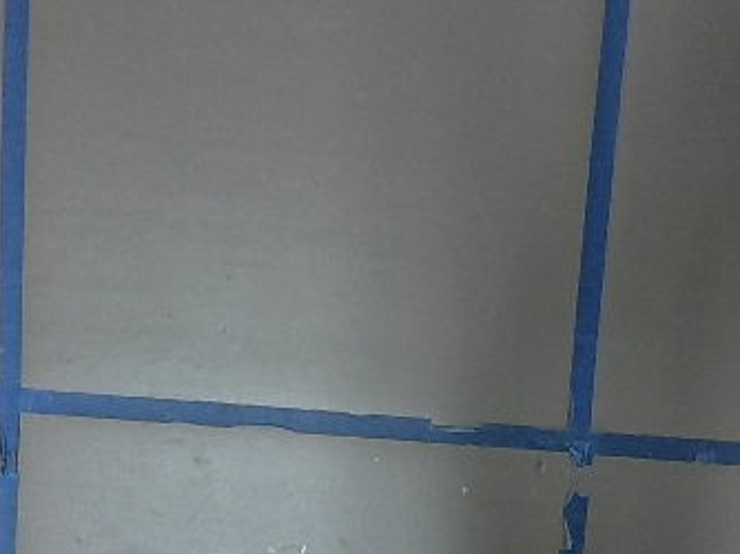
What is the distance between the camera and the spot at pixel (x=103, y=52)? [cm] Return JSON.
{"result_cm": 43.0}

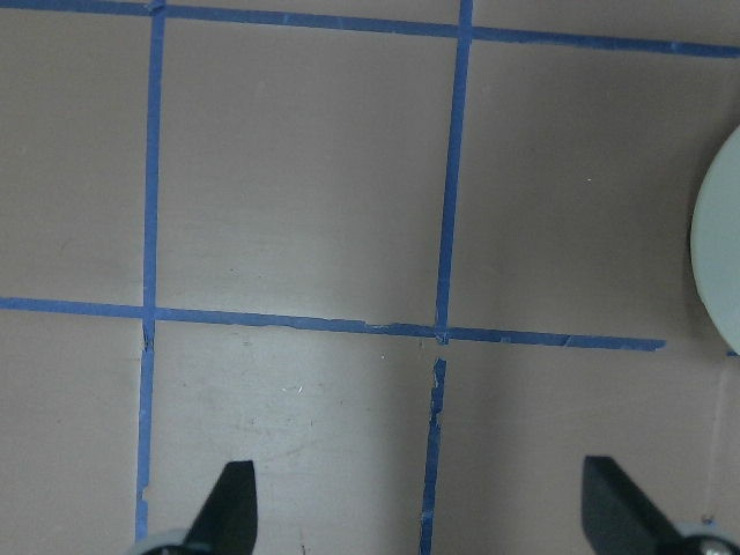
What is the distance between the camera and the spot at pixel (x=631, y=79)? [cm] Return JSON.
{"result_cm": 42.4}

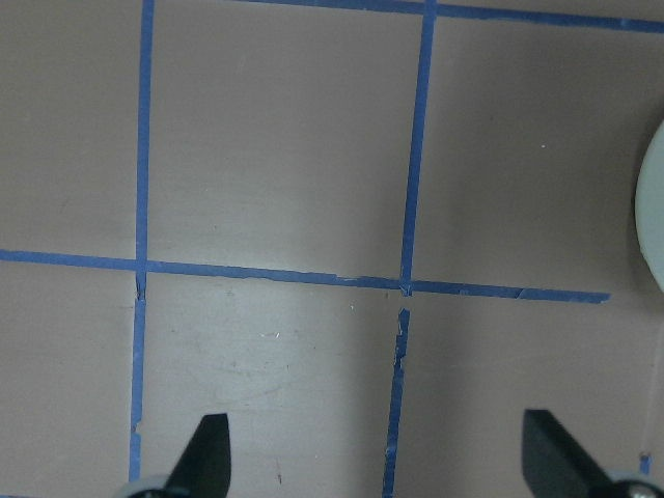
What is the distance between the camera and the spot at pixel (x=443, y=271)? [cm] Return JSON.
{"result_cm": 43.3}

